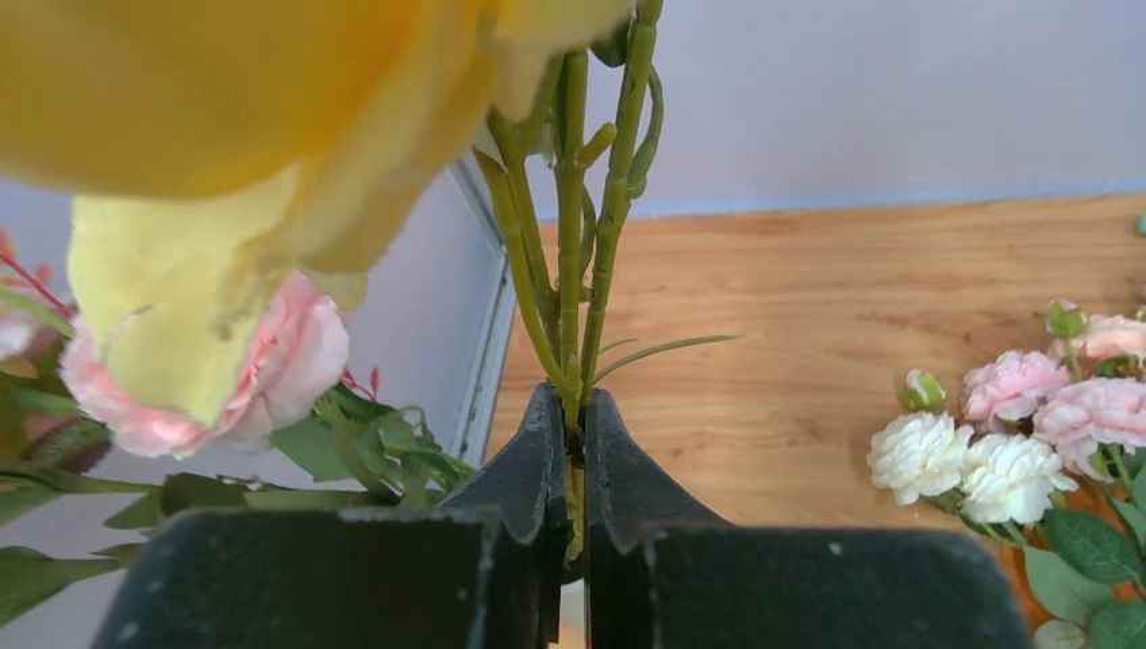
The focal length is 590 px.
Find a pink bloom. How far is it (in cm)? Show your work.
Pixel: (1012, 384)
Edge pixels: (995, 362), (1029, 414)
Size in pixels = √((1029 - 995)² + (414 - 362)²) = 62 px
Actual size ≈ 4.2 cm
Depth = focal length × actual size / size in pixels = 590 × 4.2 / 62 = 40.0 cm
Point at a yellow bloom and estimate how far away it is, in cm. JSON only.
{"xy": [284, 181], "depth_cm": 8.2}
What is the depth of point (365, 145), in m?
0.078
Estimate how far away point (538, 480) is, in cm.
8.7
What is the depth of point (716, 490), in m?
0.485
